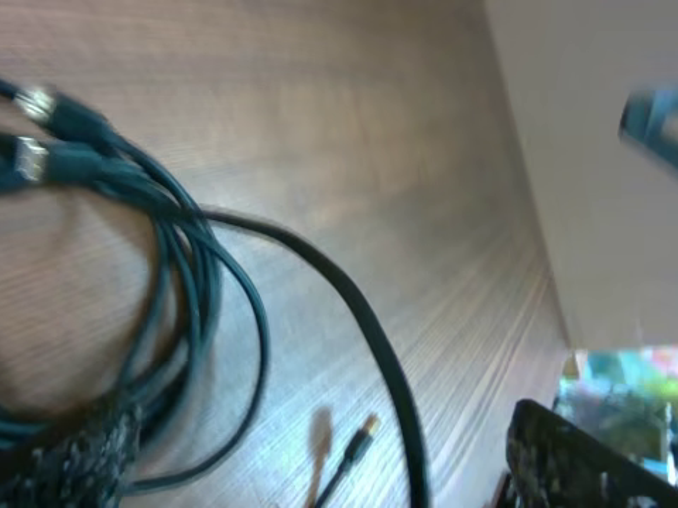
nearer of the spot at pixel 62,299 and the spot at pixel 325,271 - the spot at pixel 62,299
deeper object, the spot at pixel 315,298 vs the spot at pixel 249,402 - the spot at pixel 315,298
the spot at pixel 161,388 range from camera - 0.21 meters
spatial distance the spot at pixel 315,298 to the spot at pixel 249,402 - 0.08 meters
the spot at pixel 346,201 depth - 0.35 meters
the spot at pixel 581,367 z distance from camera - 0.86 meters
